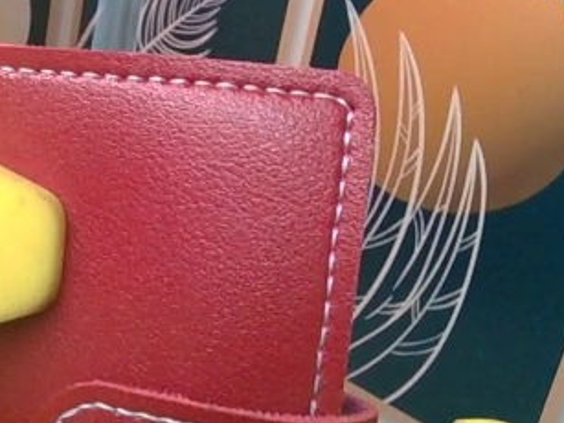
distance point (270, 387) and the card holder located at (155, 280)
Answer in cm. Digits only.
1.9

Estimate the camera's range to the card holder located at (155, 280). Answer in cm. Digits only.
8.9

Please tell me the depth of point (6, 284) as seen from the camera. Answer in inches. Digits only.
3.4

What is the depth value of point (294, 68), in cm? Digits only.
8.8

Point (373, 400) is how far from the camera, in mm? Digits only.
731

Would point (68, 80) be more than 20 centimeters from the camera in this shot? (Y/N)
N.

